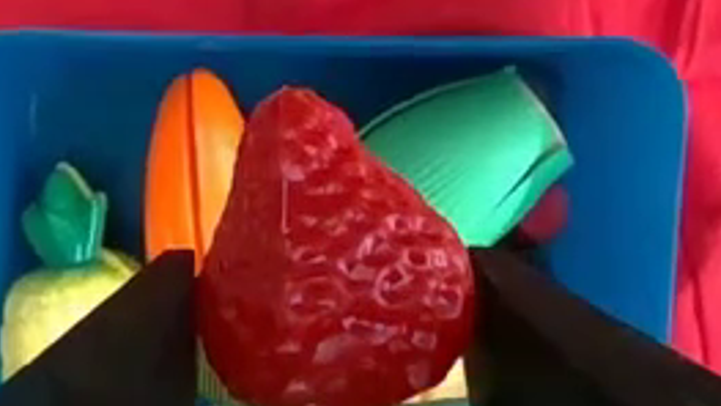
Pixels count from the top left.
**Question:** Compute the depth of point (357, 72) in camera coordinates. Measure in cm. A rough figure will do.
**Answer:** 27cm

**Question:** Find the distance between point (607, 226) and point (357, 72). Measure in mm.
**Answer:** 85mm

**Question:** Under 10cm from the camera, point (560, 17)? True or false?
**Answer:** false

